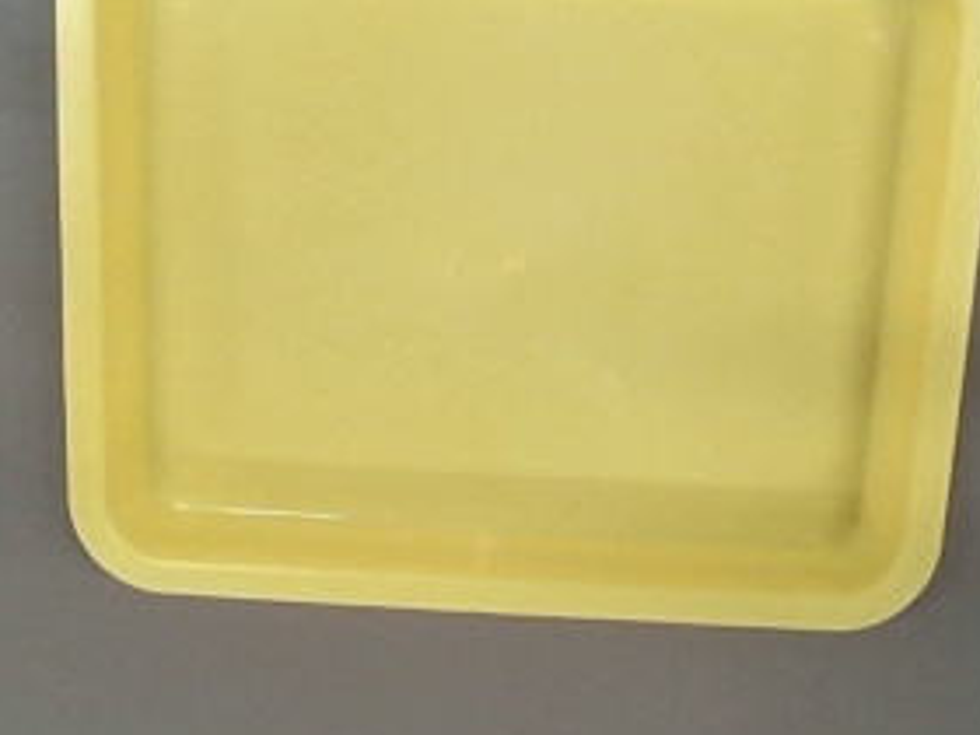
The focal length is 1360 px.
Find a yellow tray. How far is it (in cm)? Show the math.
Location: (519, 253)
Edge pixels: (62, 234), (974, 279)
Apparent span = sqrt((974 - 62)^2 + (279 - 234)^2) = 913 px
True span ≈ 33.6 cm
Depth = focal length * true span / apparent span = 1360 * 33.6 / 913 = 50.1 cm
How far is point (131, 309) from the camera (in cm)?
52.5
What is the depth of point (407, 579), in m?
0.535
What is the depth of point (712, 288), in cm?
52.3
